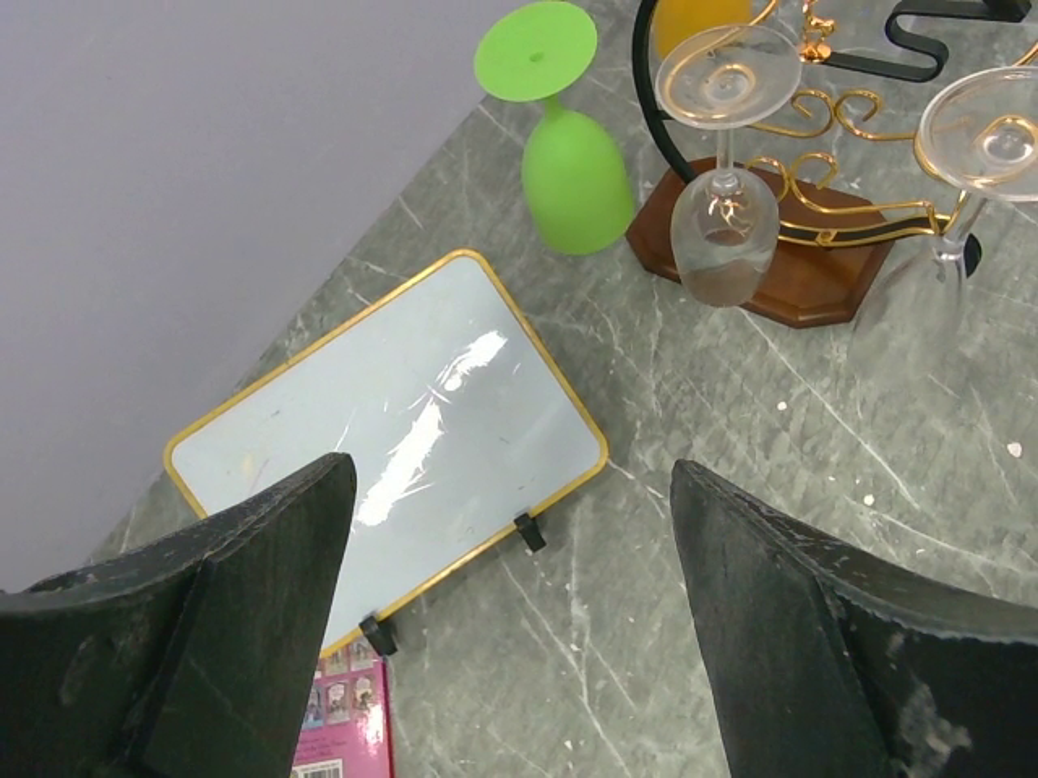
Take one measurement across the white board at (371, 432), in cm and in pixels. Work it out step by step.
Real size ~ 21.0 cm
Edge pixels: (313, 345), (459, 565)
Apparent size = sqrt((459 - 313)**2 + (565 - 345)**2) = 264 px
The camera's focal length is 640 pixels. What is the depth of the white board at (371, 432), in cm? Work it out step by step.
Depth = focal length * real size / apparent size = 640 * 21.0 / 264 = 50.9 cm
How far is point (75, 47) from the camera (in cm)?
44.0
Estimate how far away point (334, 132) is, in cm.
63.1
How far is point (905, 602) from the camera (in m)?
0.07
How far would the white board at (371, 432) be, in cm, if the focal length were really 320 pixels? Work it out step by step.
Depth = focal length * real size / apparent size = 320 * 21.0 / 264 = 25.5 cm
